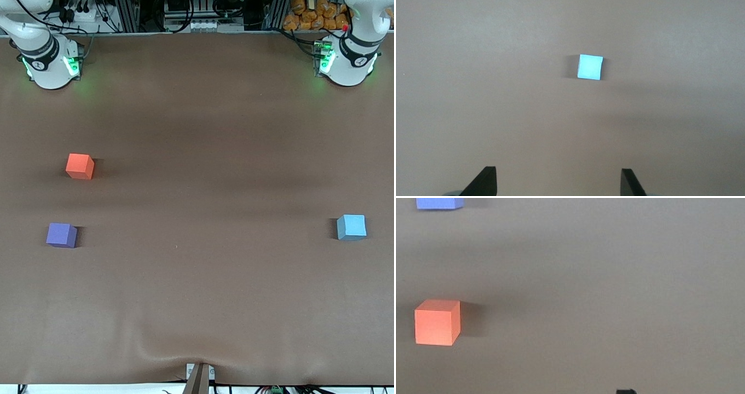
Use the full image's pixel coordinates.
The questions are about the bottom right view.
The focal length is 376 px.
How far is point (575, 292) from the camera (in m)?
0.656
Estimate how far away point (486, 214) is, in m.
0.634
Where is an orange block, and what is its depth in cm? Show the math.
Position in the image: (436, 322)
Edges: (414, 322), (461, 322)
Apparent size = 461 − 414 = 47 px
Physical size ≈ 7.9 cm
Depth = focal length × physical size ÷ apparent size = 376 × 7.9 ÷ 47 = 63.2 cm
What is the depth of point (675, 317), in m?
0.654
